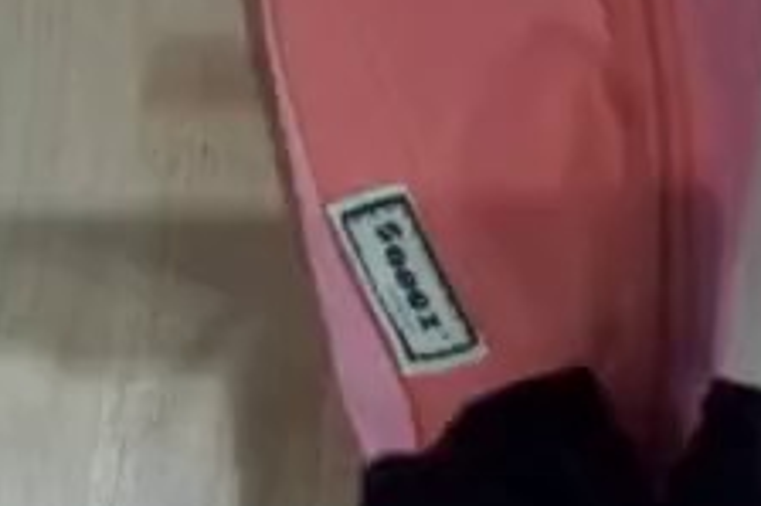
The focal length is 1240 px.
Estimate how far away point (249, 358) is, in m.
0.268
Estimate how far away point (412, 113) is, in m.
0.206
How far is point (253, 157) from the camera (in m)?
0.271
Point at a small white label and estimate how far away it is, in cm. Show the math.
Position in the image: (436, 344)
Edges: (362, 195), (449, 368)
Span in pixels = sqrt((449 - 362)**2 + (368 - 195)**2) = 194 px
Physical span ~ 3.3 cm
Depth = focal length * physical span / span in pixels = 1240 * 3.3 / 194 = 21.1 cm
